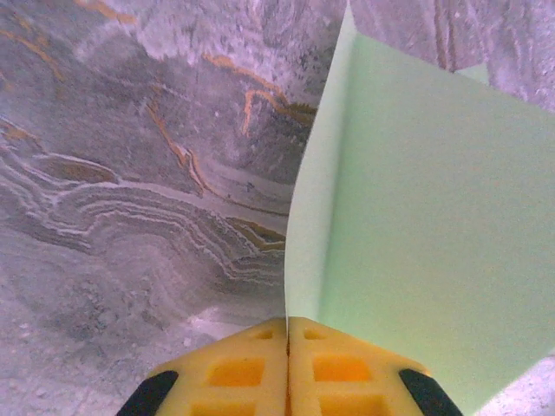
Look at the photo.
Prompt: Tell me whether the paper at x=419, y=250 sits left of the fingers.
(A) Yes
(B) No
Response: B

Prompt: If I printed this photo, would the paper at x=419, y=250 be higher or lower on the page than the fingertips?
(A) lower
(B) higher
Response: B

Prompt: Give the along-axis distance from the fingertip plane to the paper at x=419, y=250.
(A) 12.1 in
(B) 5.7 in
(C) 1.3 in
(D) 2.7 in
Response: C

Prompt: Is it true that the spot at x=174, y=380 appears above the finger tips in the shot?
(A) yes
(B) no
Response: B

